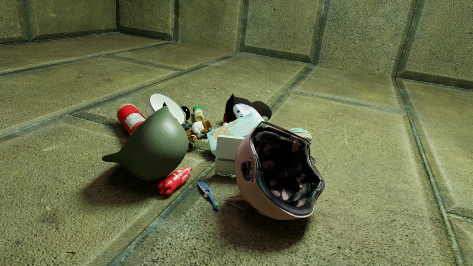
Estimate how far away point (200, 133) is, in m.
1.11
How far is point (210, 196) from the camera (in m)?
0.89
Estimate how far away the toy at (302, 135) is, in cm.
132.8
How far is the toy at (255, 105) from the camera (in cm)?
136.2
